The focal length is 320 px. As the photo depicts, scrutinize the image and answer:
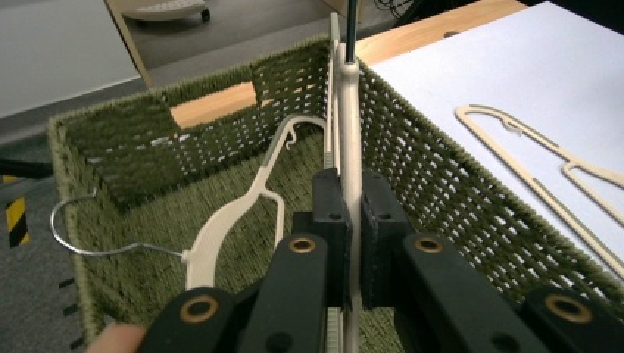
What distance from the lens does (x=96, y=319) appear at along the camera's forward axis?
0.160 meters

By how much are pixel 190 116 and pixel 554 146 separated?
0.474m

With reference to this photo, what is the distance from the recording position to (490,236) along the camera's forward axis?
0.793ft

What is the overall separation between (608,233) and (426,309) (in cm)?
40.1

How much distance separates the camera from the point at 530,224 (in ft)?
0.677

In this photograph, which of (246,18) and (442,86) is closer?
(442,86)

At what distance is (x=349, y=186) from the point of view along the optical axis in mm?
91

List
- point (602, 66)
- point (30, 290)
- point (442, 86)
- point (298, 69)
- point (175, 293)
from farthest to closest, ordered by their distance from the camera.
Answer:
point (30, 290), point (602, 66), point (442, 86), point (298, 69), point (175, 293)

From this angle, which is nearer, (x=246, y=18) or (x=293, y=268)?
(x=293, y=268)

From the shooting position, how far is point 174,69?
58.37 inches

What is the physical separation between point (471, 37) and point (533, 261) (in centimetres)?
48.6

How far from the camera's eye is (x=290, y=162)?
0.368 metres

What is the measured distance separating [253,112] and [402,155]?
157 mm

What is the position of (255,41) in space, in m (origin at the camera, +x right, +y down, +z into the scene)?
(-0.295, -0.698, 1.648)

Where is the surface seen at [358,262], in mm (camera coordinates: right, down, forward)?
(13, 24, 90)

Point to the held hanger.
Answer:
(349,133)

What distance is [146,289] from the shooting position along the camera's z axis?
0.279m

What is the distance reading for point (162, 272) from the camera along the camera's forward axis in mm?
289
